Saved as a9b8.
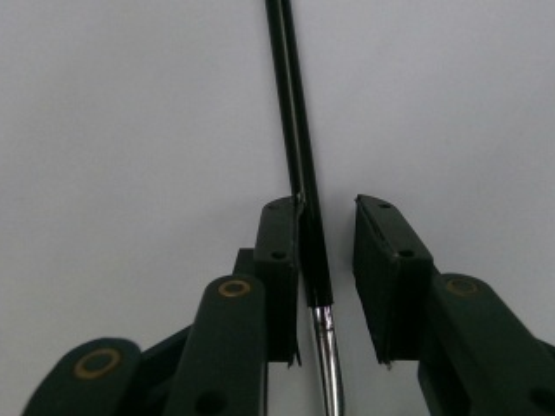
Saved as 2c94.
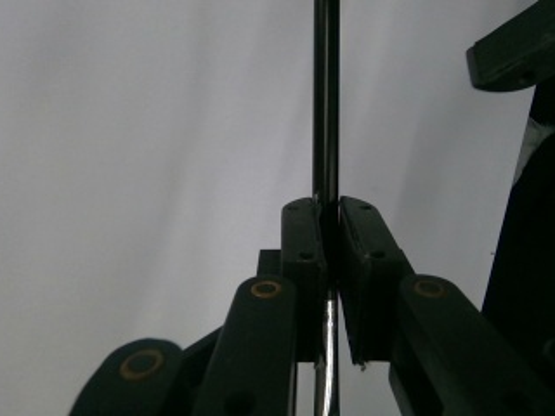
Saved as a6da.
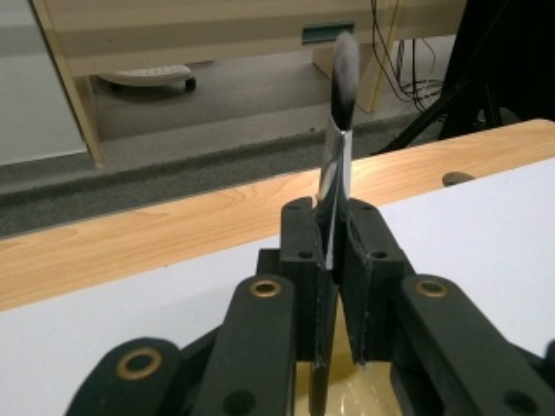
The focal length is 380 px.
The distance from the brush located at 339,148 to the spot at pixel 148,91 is 186.4 centimeters.
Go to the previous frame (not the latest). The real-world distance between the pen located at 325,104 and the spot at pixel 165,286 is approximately 13.4 centimeters.
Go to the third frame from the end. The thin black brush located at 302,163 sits 11.0 centimeters from the camera.
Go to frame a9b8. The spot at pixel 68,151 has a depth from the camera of 11.5 centimeters.
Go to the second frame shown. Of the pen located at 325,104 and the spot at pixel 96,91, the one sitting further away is the spot at pixel 96,91.
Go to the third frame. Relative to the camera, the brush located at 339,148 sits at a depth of 8.7 centimeters.
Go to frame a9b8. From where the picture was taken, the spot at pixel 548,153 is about 10.7 centimeters away.
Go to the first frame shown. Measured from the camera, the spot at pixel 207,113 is 11.3 centimeters away.
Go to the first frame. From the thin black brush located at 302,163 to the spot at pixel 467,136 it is 4.9 centimeters.
